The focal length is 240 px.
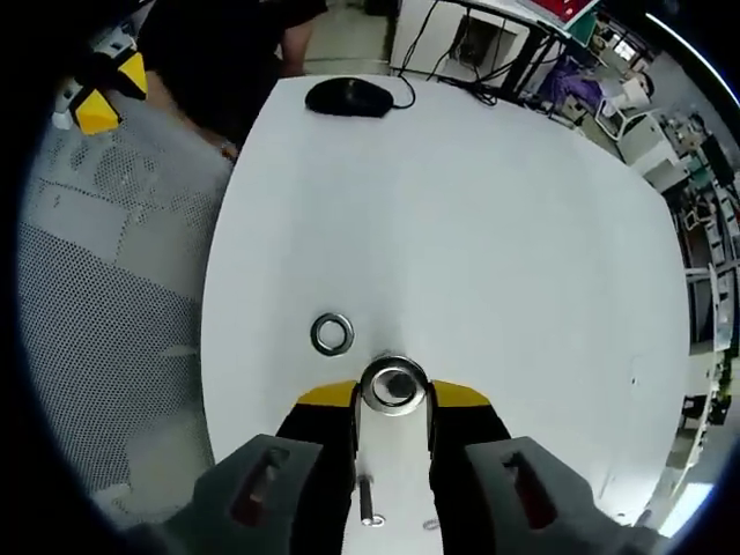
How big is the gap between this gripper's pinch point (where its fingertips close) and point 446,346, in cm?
9.0

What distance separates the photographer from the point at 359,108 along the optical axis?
24.6cm

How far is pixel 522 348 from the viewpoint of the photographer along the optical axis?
0.21 meters

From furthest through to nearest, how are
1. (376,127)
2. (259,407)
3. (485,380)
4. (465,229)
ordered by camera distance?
1. (376,127)
2. (465,229)
3. (485,380)
4. (259,407)

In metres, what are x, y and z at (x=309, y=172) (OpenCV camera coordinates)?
(-0.080, -0.109, 0.233)

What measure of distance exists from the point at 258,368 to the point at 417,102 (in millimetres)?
376

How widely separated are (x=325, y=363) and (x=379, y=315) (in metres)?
0.06

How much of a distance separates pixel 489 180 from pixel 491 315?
0.515 feet

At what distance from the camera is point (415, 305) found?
212mm

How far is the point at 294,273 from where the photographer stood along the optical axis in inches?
8.13

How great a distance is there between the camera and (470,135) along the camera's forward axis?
27.3cm

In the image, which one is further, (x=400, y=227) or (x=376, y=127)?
(x=376, y=127)

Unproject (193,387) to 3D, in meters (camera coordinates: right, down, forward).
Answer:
(-0.208, 0.121, 0.182)

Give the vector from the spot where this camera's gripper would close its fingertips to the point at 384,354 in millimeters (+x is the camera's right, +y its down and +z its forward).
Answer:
(-12, 11, 71)

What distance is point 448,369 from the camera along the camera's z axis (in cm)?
20.1

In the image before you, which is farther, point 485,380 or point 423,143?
point 423,143

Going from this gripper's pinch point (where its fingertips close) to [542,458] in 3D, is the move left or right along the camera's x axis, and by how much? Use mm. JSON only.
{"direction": "right", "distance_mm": 33}

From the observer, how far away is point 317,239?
0.710 feet

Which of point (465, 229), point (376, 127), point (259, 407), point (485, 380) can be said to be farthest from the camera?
point (376, 127)

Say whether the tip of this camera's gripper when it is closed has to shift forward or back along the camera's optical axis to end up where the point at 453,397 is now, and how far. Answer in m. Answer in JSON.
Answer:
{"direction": "back", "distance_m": 0.040}

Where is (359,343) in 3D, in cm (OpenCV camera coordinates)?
(-2.2, 5.7, 19.9)

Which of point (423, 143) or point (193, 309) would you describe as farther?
point (423, 143)

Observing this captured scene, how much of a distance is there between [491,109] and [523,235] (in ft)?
0.76

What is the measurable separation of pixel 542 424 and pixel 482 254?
0.685ft

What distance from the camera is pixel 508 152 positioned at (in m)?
0.28

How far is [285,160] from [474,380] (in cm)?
30.1

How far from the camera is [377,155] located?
0.809 ft
